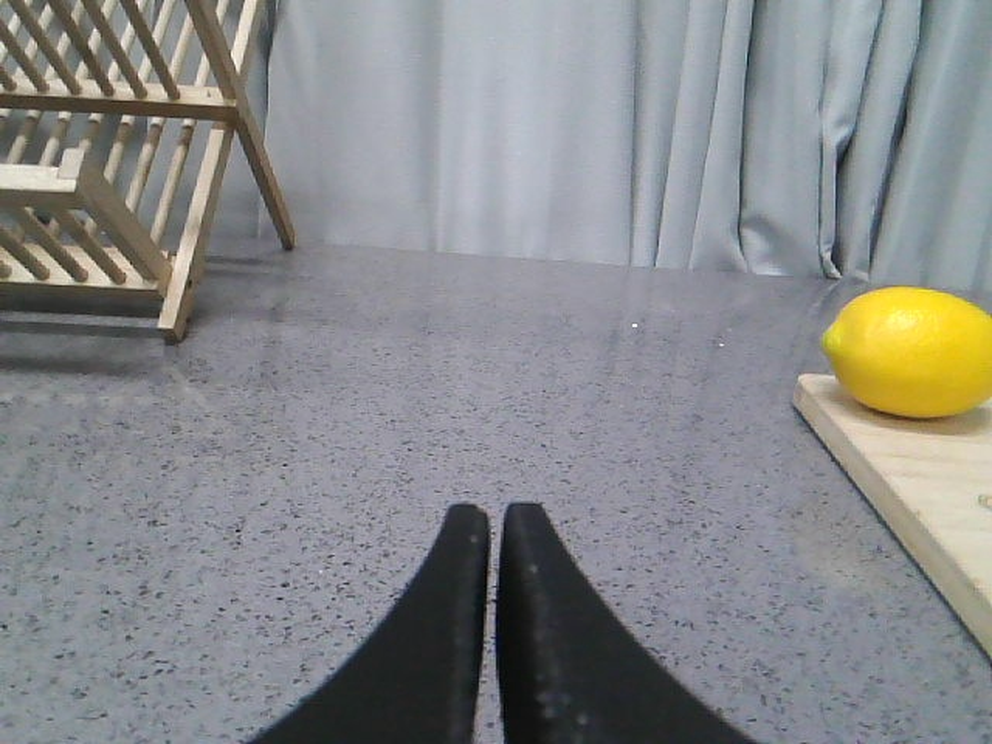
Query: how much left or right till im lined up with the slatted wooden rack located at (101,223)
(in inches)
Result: 8.1 inches to the left
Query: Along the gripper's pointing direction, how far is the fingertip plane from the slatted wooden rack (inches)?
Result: ~12.2 inches
